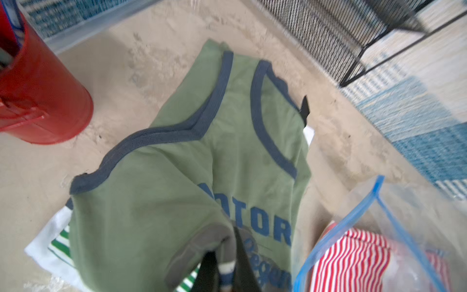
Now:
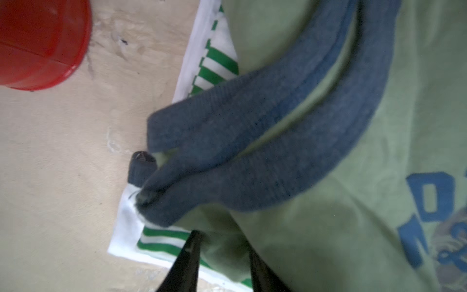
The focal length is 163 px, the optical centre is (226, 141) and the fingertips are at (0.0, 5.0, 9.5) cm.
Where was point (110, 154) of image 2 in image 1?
[59, 188]
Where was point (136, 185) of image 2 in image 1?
[69, 208]
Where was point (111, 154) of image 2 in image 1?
[59, 189]
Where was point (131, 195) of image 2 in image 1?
[63, 215]
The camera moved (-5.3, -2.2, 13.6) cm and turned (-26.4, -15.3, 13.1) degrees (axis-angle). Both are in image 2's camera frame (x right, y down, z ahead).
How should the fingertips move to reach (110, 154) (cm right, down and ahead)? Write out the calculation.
Same point in image 1: (59, 188)
Lens distortion: small, but non-square pixels can throw off triangulation
Depth by eye ≈ 11.7 cm
Right of the camera ≈ -8.2 cm
Down from the camera ≈ 0.8 cm
From the fingertips = (right, down, depth) − fingertips = (-8.2, 0.8, 11.7) − (0.0, 5.0, 9.5) = (-8.2, -4.2, 2.2) cm
Between the fingers? no
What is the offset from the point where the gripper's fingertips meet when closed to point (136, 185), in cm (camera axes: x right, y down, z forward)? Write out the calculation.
Same point in image 1: (69, 208)
Lens distortion: small, but non-square pixels can throw off triangulation
Depth by eye ≈ 11.1 cm
Right of the camera ≈ -6.1 cm
Down from the camera ≈ 2.8 cm
From the fingertips = (right, down, depth) − fingertips = (-6.1, 2.8, 11.1) − (0.0, 5.0, 9.5) = (-6.1, -2.2, 1.6) cm
Between the fingers? no
